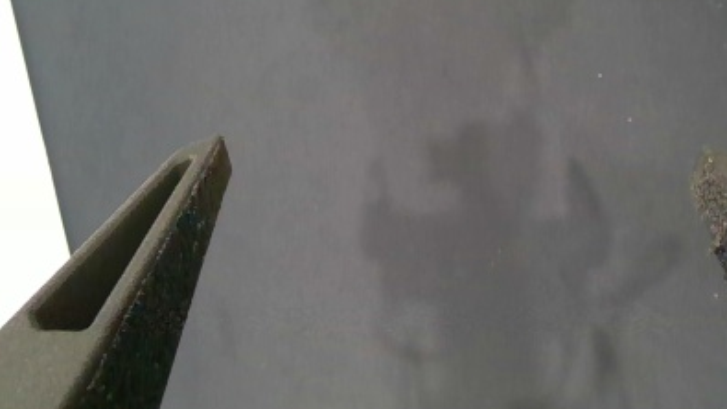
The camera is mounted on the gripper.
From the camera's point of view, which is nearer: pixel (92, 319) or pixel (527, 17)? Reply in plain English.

It's pixel (92, 319).

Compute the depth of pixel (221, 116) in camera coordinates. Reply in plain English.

0.348 metres from the camera.

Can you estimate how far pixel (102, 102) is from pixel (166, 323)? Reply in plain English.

Around 0.301 metres.

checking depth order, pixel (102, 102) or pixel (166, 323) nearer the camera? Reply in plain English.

Pretty sure it's pixel (166, 323).

